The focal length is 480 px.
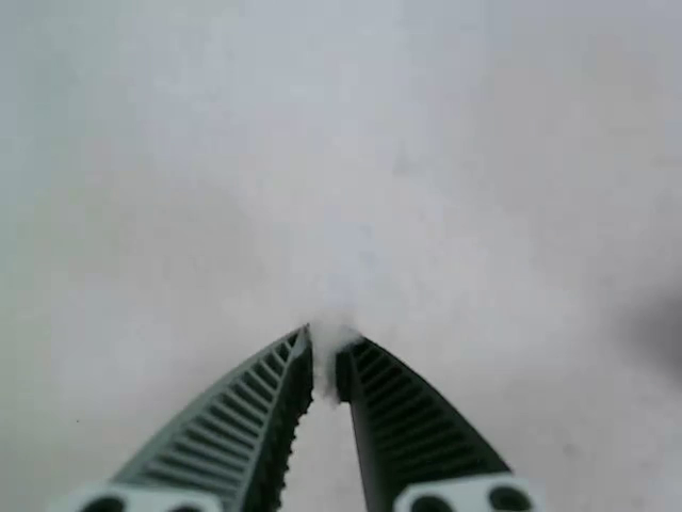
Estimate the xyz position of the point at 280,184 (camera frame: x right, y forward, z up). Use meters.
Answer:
(-0.016, 0.154, 0.021)

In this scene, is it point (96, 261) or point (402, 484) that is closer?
point (402, 484)

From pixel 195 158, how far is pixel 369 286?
69mm

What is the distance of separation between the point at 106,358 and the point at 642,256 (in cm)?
17.7

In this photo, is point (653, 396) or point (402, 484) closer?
point (402, 484)

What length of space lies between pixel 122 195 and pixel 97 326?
4.4cm

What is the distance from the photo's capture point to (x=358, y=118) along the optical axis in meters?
0.152

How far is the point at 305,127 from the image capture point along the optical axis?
0.152 metres

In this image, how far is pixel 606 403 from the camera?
0.529 feet

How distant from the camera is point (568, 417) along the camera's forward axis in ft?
0.532

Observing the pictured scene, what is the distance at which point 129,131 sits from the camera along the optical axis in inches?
6.04

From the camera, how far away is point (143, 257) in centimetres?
15.8

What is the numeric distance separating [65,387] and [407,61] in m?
0.154

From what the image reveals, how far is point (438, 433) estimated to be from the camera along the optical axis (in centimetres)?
9.1

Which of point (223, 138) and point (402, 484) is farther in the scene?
point (223, 138)

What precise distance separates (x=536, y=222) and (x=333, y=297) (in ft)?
0.226

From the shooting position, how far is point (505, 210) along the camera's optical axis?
0.154 m

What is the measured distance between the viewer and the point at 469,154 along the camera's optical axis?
15.2 centimetres

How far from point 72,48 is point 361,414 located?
0.138 meters

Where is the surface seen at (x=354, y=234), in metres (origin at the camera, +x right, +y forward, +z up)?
(0.008, 0.155, 0.005)

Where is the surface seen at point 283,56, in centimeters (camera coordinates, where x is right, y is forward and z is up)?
(-1.4, 15.0, 6.0)
